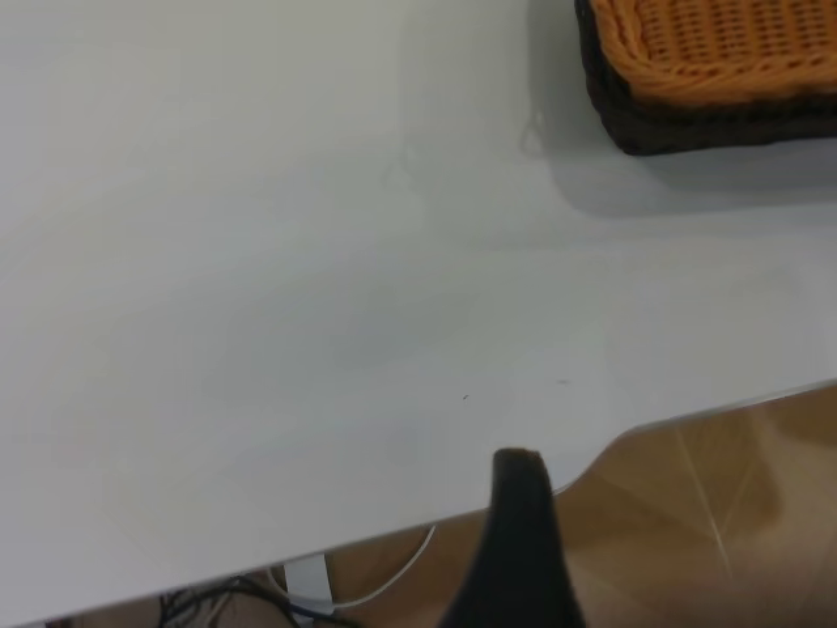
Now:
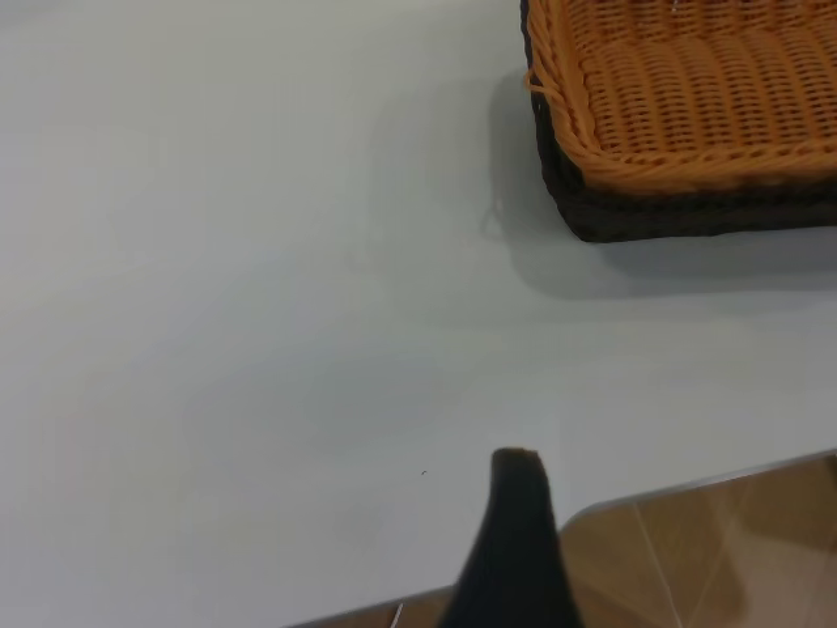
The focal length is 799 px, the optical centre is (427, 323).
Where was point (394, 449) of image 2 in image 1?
[435, 373]
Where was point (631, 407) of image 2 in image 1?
[675, 327]
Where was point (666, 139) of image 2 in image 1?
[718, 43]
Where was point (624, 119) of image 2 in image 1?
[673, 22]
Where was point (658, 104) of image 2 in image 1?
[709, 4]
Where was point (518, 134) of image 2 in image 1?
[559, 40]
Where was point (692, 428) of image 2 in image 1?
[738, 348]
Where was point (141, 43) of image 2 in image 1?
out of view
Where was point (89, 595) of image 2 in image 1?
[147, 516]
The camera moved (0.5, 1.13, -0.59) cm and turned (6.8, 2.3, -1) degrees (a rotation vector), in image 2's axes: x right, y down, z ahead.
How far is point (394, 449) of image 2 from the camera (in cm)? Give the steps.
Same point in image 1: (435, 373)
Lens distortion: small
Without the rotation = (435, 373) rotated by (-6.8, -2.3, 1) degrees = (401, 469)
Shift in y = 469 - 449 = 20 px
Pixels from centre = 469 - 323 = 146 px
Depth = (focal length * move down - pixels from centre * move ahead) / shift = (799 * 1.13 - 146 * (-0.59)) / 20 = (902.87 - (-86.14)) / 20 = 989.01 / 20 = 49.5 cm
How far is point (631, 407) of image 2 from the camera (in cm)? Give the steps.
Same point in image 1: (675, 327)
Lens distortion: small
Without the rotation = (675, 327) rotated by (-6.8, -2.3, 1) degrees = (641, 426)
Shift in y = 426 - 407 = 19 px
Pixels from centre = 426 - 323 = 103 px
Depth = (focal length * move down - pixels from centre * move ahead) / shift = (799 * 1.13 - 103 * (-0.59)) / 19 = (902.87 - (-60.77)) / 19 = 963.64 / 19 = 50.7 cm
